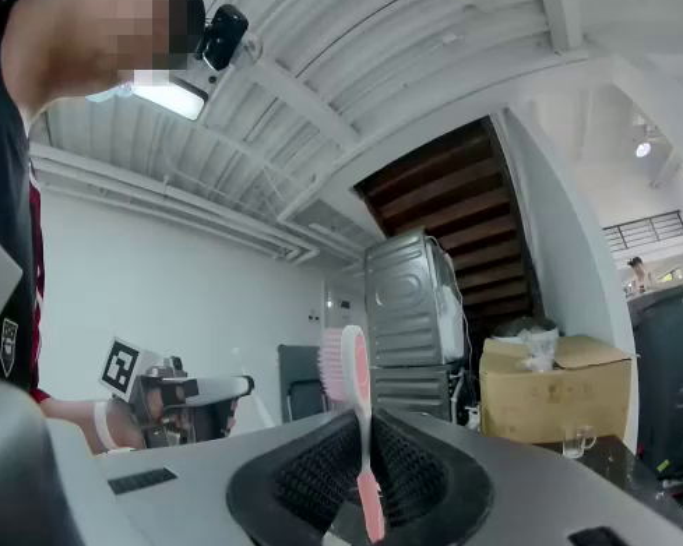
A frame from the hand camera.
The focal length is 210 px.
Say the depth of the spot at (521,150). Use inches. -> 43.9 inches
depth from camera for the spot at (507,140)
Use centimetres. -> 135.7 centimetres
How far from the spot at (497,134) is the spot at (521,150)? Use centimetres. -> 37.4 centimetres
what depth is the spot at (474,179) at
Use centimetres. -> 150.0 centimetres
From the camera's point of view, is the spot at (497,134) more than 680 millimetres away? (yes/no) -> Yes
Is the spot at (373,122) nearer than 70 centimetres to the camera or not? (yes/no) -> No
